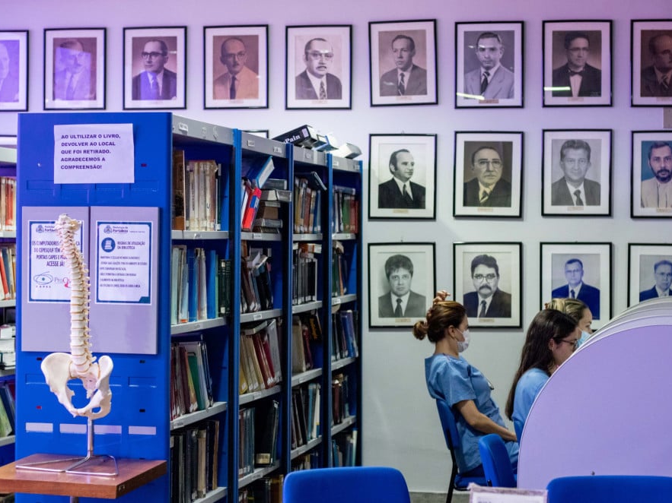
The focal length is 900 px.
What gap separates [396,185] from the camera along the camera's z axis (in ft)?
21.8

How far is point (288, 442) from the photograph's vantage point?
502cm

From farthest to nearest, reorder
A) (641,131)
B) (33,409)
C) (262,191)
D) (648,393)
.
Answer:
1. (641,131)
2. (262,191)
3. (33,409)
4. (648,393)

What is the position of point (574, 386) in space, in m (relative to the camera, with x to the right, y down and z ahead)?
(0.79, 0.45, 2.99)

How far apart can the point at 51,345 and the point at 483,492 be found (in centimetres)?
233

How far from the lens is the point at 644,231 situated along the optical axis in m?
6.45

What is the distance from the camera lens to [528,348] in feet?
15.8

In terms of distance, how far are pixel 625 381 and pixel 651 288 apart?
3.76 m

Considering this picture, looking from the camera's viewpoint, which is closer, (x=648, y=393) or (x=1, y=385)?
(x=648, y=393)

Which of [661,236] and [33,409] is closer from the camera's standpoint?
[33,409]

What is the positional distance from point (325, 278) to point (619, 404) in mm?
3139

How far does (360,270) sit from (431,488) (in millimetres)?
1687

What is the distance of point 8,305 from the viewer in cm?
522

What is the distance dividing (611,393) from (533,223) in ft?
12.1

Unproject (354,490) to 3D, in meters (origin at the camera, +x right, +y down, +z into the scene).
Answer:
(0.06, 0.80, 3.00)

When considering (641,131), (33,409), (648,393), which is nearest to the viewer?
(648,393)

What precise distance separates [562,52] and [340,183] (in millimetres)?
1839

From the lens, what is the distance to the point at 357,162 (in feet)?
21.4

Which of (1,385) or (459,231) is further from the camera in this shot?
(459,231)

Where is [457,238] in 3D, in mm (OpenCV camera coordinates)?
(890, -92, 6595)

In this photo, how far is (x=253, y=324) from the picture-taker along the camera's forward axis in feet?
15.8

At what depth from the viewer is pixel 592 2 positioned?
6.45 metres

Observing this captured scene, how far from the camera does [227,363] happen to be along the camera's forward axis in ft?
14.1
